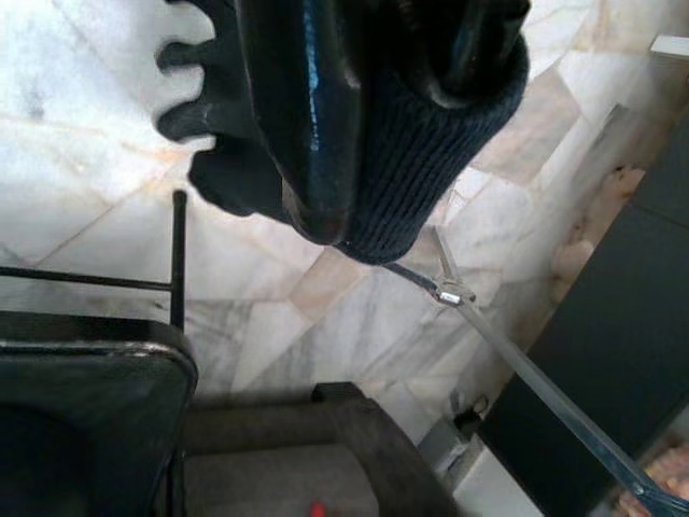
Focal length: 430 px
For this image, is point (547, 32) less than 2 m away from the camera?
yes
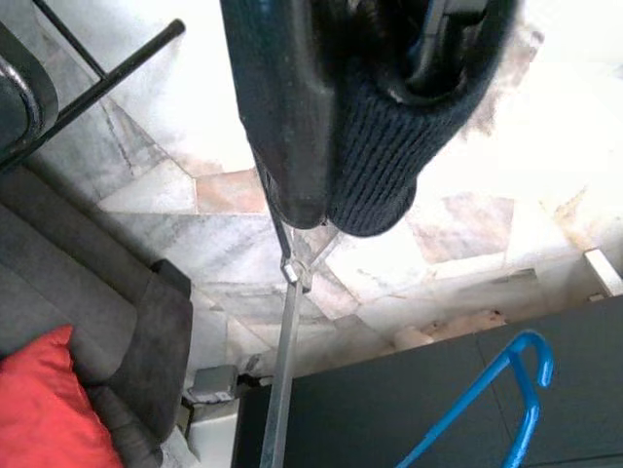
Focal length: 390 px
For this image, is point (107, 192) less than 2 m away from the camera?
yes
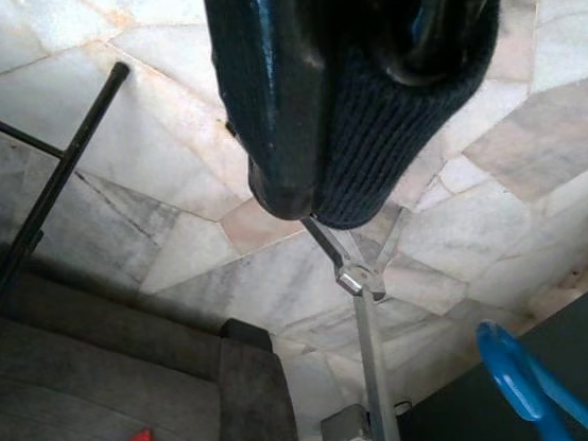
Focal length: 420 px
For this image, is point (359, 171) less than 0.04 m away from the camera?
no
